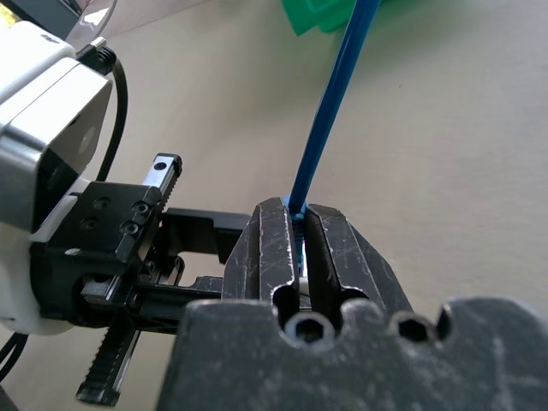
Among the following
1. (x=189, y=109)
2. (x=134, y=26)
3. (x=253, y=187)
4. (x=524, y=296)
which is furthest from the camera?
(x=134, y=26)

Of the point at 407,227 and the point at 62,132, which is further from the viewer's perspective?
the point at 407,227

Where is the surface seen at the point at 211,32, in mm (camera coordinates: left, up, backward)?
(53, 160, -310)

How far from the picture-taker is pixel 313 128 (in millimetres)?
86

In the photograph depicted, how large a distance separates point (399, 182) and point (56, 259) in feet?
0.44

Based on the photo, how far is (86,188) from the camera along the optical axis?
0.12 meters

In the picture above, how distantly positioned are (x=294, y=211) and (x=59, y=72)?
0.07 meters

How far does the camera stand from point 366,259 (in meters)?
0.07

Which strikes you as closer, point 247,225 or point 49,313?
point 247,225

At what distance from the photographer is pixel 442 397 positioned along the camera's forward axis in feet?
0.13

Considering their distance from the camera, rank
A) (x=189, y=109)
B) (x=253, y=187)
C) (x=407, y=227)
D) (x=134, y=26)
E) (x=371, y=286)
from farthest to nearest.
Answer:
1. (x=134, y=26)
2. (x=189, y=109)
3. (x=253, y=187)
4. (x=407, y=227)
5. (x=371, y=286)

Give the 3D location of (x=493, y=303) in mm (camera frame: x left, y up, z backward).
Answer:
(-36, -16, -53)

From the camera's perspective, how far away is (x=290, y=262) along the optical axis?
6.8 centimetres

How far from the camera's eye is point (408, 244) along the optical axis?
0.13 meters

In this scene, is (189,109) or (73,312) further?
(189,109)

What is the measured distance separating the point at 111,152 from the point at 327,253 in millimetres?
175

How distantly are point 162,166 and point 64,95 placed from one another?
6.5 cm

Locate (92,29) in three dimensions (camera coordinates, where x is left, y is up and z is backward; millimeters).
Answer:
(279, 277, -526)

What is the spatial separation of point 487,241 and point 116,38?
499 mm

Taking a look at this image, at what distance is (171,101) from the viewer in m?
0.29

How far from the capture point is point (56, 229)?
11.0cm

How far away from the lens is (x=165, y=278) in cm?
14.4
